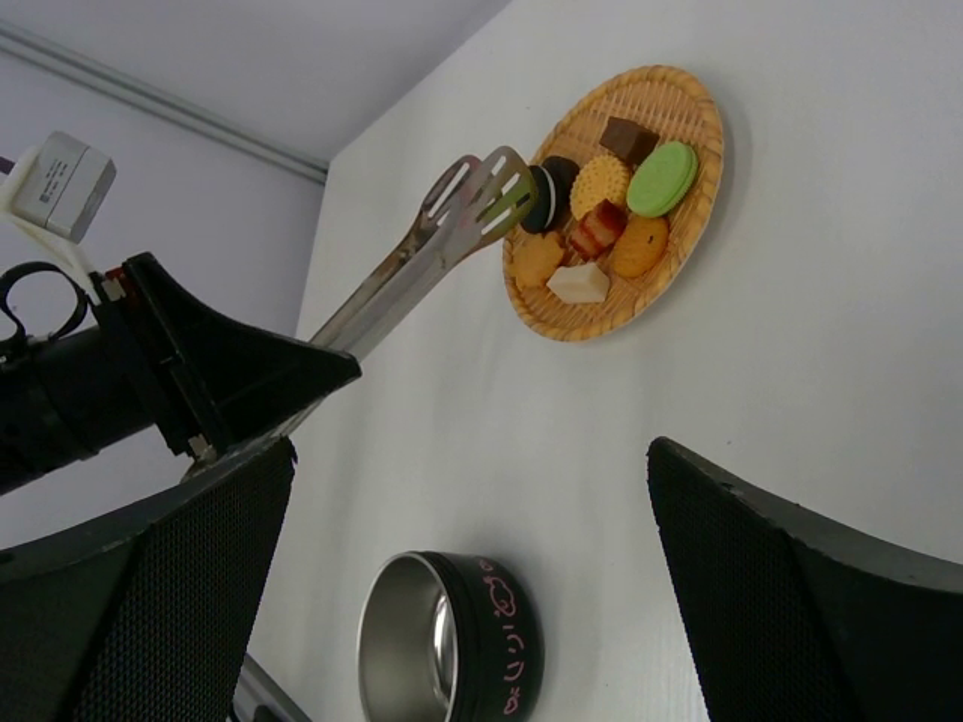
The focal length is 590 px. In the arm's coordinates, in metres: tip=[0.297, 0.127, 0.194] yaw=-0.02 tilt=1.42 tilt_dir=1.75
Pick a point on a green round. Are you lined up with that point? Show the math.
Green round: at (659, 184)
Going straight down, the gripper lands at: (808, 526)
Gap right in the picture ≈ -0.022 m
Gap up in the picture ≈ 0.189 m
Picture right, in the arm's axes = (cos(yaw), sin(yaw)) = (cos(-0.02), sin(-0.02)) = (1.000, -0.020)
Picture up, in the arm's axes = (-sin(yaw), cos(yaw)) = (0.020, 1.000)
Move = gap right · picture right + gap up · picture up = -0.022 · (1.000, -0.020) + 0.189 · (0.020, 1.000) = (-0.018, 0.189) m
Goal = tip + move = (0.297, 0.127) + (-0.018, 0.189) = (0.279, 0.316) m
Length of the move = √((-0.018)² + 0.189²) = 0.190 m
Lined up (within 0.02 m)? 0.190 ≥ 0.02, so no
